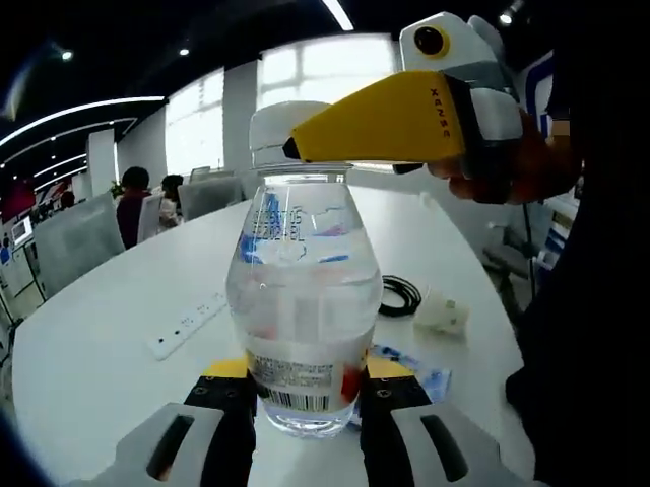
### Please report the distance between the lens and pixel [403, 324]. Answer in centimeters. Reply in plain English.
Pixel [403, 324] sits about 32.9 centimeters away.

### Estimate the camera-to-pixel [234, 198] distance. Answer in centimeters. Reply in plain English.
Looks like 145.6 centimeters.

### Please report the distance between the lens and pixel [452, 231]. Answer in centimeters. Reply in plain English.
Looks like 76.6 centimeters.

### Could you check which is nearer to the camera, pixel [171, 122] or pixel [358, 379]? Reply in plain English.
Pretty sure it's pixel [358, 379].

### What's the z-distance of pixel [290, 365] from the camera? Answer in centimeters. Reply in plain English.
The depth is 6.8 centimeters.

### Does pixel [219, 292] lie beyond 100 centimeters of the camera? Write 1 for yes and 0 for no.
0

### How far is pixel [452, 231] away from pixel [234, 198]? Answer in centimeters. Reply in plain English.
I'd say 139.4 centimeters.

